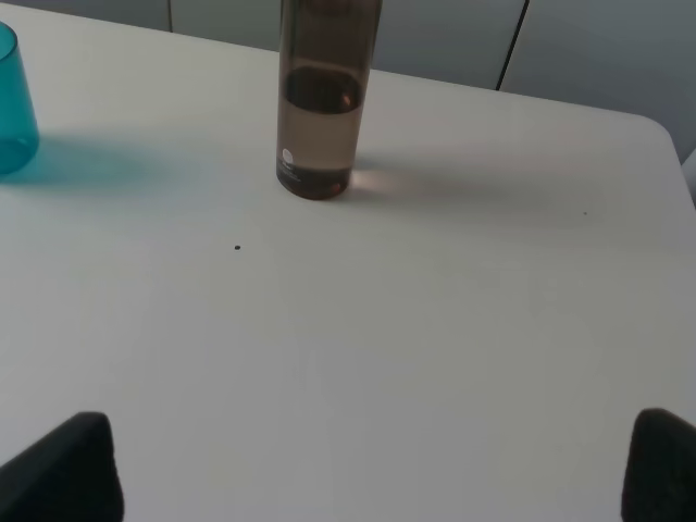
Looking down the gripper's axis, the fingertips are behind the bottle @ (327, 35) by 0.34m.
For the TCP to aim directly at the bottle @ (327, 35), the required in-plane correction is 0.01m left and 0.04m up.
